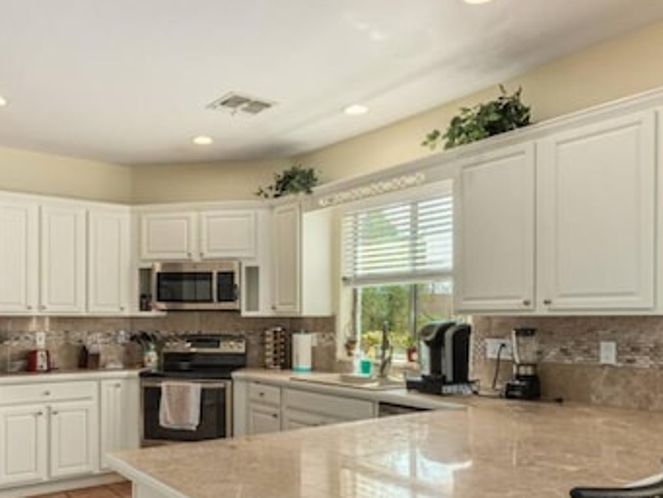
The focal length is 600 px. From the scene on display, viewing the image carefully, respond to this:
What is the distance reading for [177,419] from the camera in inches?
174

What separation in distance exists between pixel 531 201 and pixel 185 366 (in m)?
2.98

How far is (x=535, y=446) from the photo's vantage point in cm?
208

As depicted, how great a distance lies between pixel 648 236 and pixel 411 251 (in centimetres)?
169

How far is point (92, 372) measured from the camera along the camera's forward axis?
443 centimetres

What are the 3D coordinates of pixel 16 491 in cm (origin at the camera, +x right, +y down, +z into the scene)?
(-232, 178, 402)

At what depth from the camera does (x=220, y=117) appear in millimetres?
4168

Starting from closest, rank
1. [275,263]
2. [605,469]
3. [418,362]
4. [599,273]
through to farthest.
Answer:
1. [605,469]
2. [599,273]
3. [418,362]
4. [275,263]

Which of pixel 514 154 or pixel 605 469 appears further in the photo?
pixel 514 154

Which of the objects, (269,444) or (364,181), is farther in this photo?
(364,181)

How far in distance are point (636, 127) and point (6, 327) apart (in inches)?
173

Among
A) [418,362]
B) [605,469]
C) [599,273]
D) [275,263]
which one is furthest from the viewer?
[275,263]

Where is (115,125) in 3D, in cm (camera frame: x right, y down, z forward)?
(-154, -87, 422)

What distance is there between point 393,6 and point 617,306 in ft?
5.33

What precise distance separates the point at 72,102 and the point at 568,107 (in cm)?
287

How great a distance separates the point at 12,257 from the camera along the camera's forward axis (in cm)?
435

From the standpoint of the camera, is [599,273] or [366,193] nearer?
[599,273]

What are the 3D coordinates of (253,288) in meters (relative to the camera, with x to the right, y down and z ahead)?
(-0.65, 0.33, 4.89)

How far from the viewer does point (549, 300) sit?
10.0ft

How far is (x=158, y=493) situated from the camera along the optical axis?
1.53 meters

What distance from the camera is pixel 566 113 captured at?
11.0ft

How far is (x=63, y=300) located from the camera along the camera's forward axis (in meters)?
4.58

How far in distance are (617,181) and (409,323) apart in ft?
5.75
